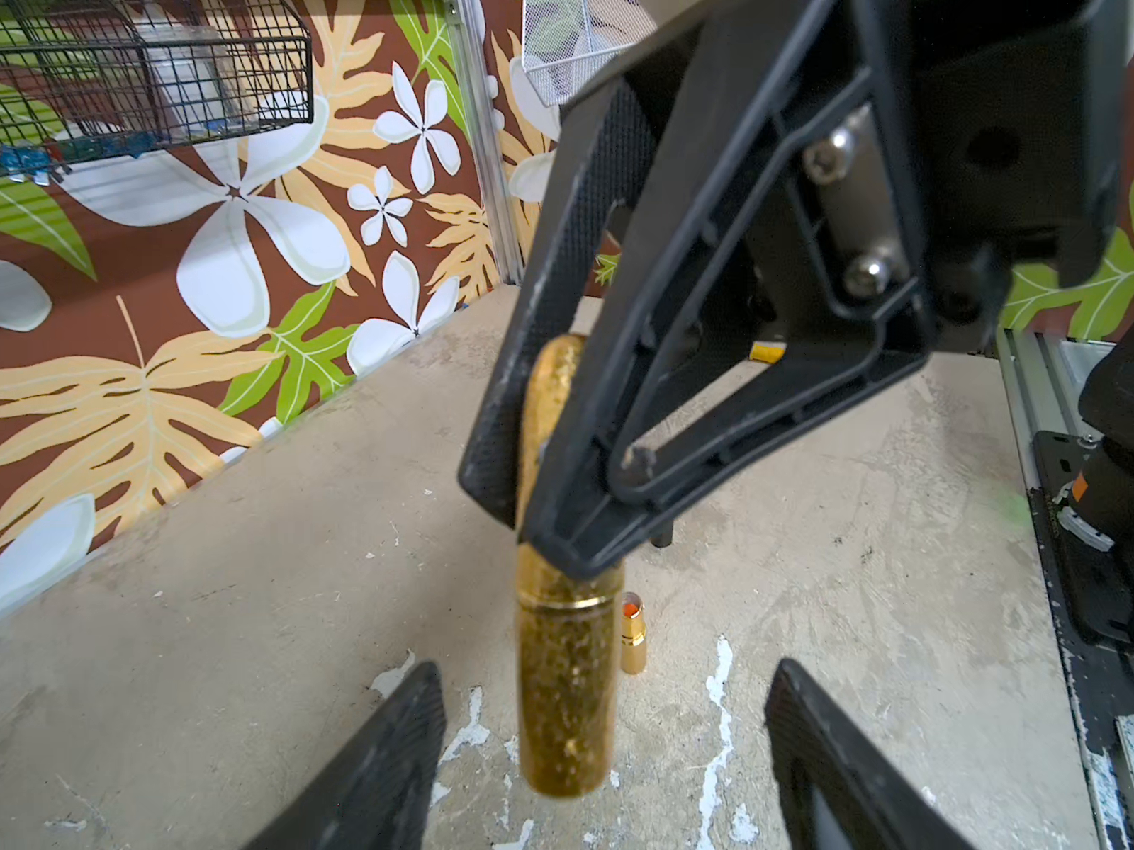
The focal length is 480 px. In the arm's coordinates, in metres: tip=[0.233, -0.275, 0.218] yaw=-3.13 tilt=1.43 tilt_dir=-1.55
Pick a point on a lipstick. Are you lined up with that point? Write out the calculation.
Lipstick: at (565, 692)
Where the gripper would land if lowered vertically: (612, 687)
Error right in the image ≈ -0.007 m
Error up in the image ≈ -0.010 m
Image right, in the arm's axes = (cos(yaw), sin(yaw)) = (cos(-3.13), sin(-3.13)) = (-1.000, -0.012)
Image up, in the arm's axes = (-sin(yaw), cos(yaw)) = (0.012, -1.000)
Move = error right * image right + error up * image up = -0.007 * (-1.000, -0.012) + (-0.010) * (0.012, -1.000) = (0.007, 0.010) m
New position = tip + move = (0.233, -0.275) + (0.007, 0.010) = (0.240, -0.265) m
Distance to move = sqrt(0.007^2 + 0.010^2) = 0.012 m
Lined up (within 0.02 m)? 0.012 < 0.02, so yes
